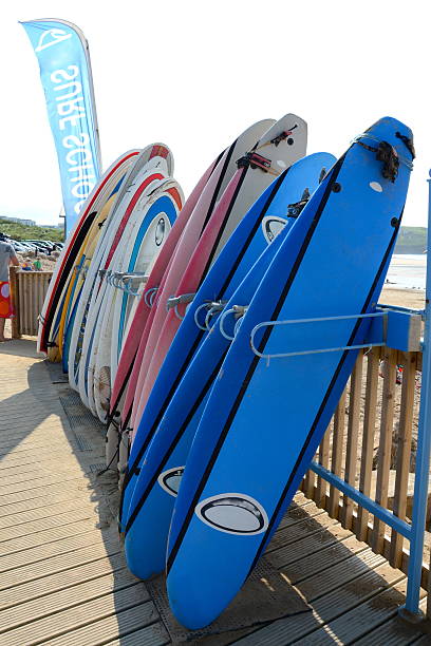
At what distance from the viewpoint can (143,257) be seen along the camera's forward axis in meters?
4.07

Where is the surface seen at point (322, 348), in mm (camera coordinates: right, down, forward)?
(365, 88, 1737)

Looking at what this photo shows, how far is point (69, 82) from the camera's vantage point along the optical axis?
27.0 ft

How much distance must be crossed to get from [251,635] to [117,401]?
5.57ft

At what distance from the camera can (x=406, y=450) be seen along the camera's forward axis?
6.14 ft

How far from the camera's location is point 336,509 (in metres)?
2.35

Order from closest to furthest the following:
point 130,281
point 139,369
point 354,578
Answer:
point 354,578
point 139,369
point 130,281

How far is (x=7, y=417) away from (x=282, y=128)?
2932mm

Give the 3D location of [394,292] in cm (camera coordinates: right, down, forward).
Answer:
(1110, -187, 3169)

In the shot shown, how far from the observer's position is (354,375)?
217 cm

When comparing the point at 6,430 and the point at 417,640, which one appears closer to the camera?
the point at 417,640

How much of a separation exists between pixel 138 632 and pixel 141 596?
181 millimetres

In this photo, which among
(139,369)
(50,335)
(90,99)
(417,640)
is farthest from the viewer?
(90,99)

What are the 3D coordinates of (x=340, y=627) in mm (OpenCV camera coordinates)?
(428, 1043, 1749)

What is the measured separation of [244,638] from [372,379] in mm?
1031

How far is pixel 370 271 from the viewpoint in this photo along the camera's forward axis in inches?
69.6

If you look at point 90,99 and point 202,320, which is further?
point 90,99

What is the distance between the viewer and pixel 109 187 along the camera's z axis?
207 inches

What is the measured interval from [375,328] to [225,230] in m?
0.96

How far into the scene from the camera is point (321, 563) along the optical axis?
2.12 metres

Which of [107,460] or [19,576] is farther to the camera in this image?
[107,460]

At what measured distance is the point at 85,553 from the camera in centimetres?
219

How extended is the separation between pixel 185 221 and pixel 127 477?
1.42 meters
